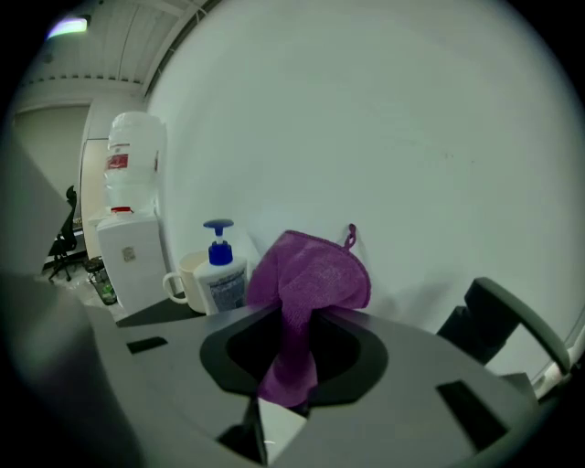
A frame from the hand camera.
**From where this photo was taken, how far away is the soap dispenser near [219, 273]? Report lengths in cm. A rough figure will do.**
~16 centimeters

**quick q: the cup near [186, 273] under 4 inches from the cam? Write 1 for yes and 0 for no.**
0

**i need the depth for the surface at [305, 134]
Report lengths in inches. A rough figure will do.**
~5 inches

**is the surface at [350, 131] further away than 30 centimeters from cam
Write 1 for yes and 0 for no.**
0

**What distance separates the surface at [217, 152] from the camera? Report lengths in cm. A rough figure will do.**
~21 centimeters

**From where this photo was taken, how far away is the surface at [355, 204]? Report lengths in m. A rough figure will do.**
~0.12 meters

